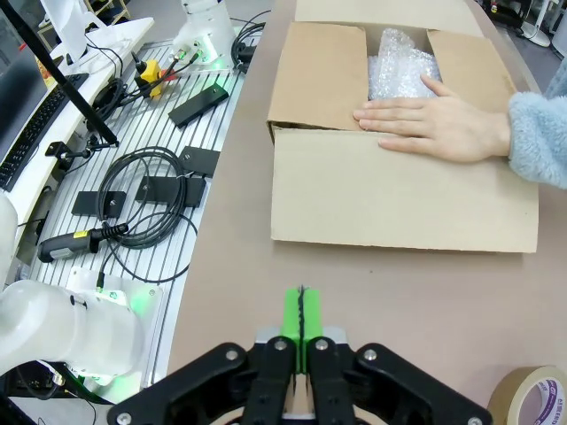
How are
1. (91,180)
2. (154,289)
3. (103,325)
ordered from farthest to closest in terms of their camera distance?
(91,180), (154,289), (103,325)

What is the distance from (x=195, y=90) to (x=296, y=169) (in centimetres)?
57.1

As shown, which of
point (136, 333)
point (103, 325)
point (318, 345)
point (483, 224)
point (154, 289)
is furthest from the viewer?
point (154, 289)

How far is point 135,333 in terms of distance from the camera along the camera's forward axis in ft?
1.593

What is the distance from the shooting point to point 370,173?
0.334 meters

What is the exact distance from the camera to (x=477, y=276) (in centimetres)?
35.1

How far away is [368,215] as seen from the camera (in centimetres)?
33.4

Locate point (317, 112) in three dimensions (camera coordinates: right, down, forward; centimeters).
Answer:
(4.0, -12.8, 35.5)

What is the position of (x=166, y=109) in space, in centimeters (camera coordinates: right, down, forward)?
(-30.6, -29.2, 75.4)

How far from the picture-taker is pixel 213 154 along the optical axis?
25.51 inches

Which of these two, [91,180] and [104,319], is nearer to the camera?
[104,319]

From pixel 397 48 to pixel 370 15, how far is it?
10.6cm

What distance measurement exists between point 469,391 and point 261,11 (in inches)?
108.81

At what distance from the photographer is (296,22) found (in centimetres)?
45.2

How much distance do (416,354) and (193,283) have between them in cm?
29.0

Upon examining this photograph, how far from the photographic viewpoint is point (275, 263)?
39.2 cm

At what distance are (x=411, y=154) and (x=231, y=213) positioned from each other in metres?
0.245

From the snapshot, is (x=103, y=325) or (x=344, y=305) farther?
(x=103, y=325)

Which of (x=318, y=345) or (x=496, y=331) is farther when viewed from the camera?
(x=496, y=331)

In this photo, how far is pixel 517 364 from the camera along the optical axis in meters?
0.294

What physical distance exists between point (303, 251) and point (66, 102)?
2.842 ft

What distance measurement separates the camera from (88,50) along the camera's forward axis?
877 millimetres

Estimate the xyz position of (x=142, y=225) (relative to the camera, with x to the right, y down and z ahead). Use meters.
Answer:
(-0.290, 0.009, 0.604)
